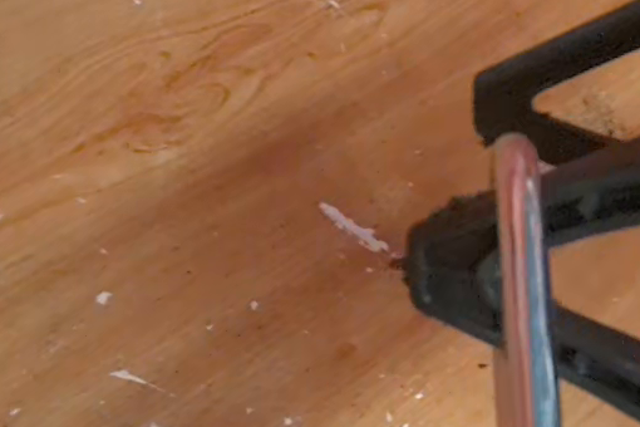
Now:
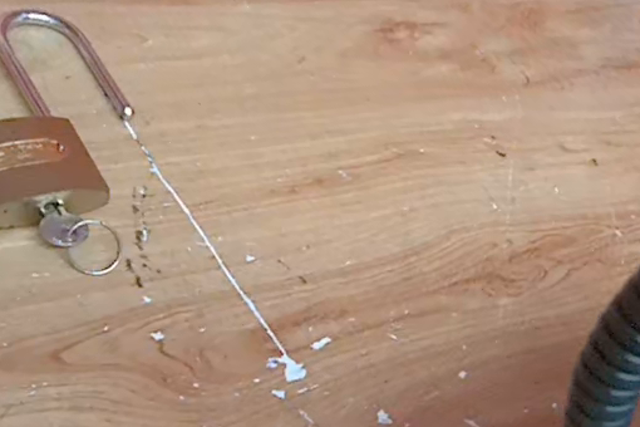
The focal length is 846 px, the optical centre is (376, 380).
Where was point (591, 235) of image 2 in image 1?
[294, 15]
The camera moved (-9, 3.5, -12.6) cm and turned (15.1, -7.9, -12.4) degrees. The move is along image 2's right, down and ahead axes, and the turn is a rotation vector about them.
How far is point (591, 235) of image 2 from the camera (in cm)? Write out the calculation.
In image 1: (294, 15)
Lens distortion: small, but non-square pixels can throw off triangulation
Depth ≈ 48.9 cm
